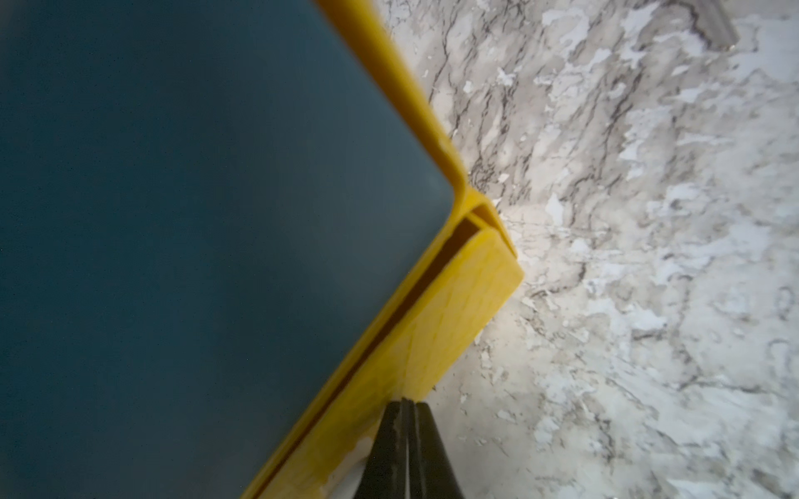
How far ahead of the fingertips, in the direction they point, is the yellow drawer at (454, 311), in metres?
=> About 0.008 m, forward only.
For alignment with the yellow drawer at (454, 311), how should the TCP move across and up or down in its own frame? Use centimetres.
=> The gripper should go 1.6 cm to the right and 3.4 cm up.
